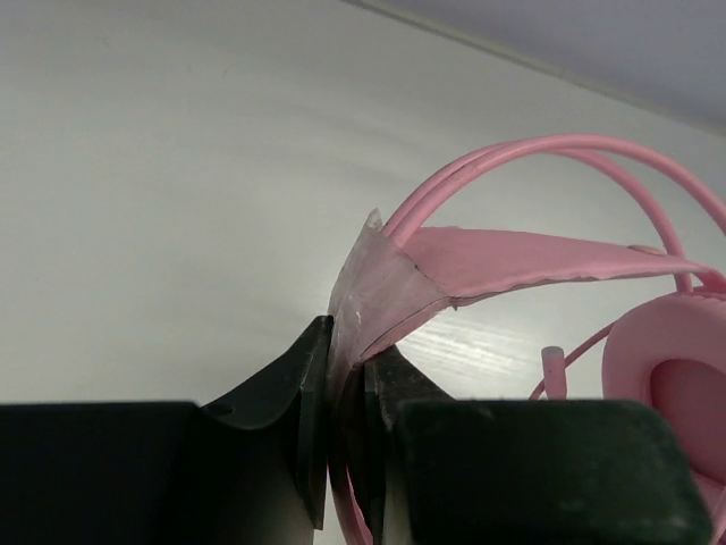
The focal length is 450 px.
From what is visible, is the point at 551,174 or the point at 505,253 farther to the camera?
the point at 551,174

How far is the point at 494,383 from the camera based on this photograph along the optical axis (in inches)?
14.73

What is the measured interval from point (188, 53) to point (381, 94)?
0.179 metres

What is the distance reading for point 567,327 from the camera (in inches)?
15.89

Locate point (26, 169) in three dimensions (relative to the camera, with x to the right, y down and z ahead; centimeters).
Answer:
(-26.3, -8.4, 33.9)

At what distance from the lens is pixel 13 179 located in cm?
33.5

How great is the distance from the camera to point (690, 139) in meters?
0.501

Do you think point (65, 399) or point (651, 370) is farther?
point (65, 399)

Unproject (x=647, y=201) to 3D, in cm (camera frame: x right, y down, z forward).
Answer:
(29.0, -8.0, 45.4)

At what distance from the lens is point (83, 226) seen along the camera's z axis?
0.337 metres

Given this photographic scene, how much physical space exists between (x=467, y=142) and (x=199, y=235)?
0.873 ft

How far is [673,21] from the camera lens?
1.361ft

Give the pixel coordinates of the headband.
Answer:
(545, 153)

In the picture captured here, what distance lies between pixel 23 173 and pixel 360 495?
374 mm

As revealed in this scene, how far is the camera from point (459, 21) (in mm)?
466

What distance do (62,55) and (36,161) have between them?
0.101 m

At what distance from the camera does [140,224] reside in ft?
1.138

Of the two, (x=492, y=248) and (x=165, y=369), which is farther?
(x=165, y=369)
